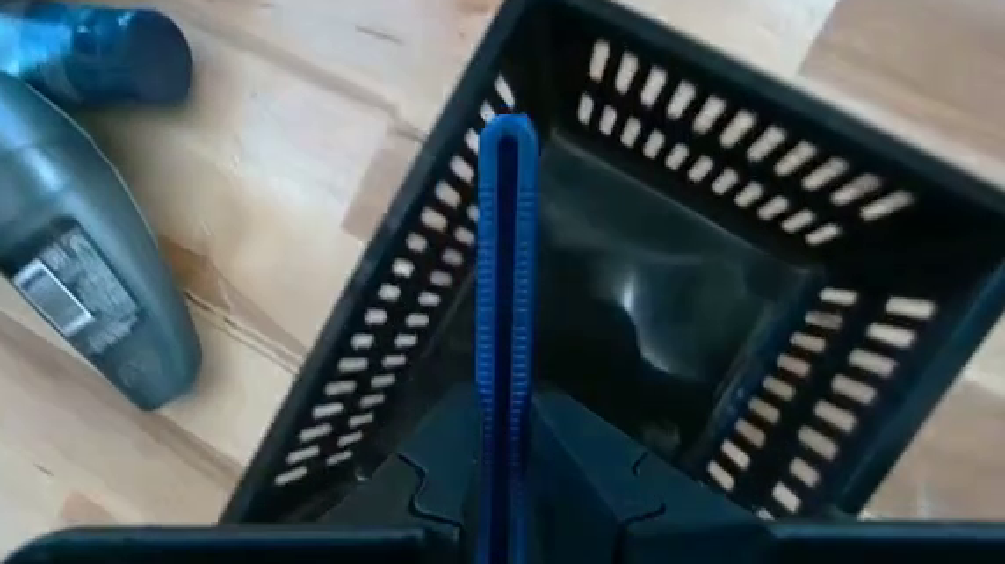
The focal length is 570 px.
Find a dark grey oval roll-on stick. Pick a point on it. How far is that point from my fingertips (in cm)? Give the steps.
Where the fingertips would meet: at (508, 401), depth ~ 10.9 cm
Dark grey oval roll-on stick: at (27, 181), depth ~ 16.3 cm
Ahead = object depth - fingertip depth = 16.3 - 10.9 = 5.4 cm
Right of the fingertips ~ -13.5 cm
Down from the fingertips ~ -5.4 cm
Straight-line distance = sqrt(ahead**2 + right**2 + down**2) = sqrt(5.4**2 + (-13.5)**2 + (-5.4)**2) = 15.5 cm
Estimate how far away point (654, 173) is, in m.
0.16
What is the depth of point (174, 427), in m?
0.20
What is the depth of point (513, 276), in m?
0.09
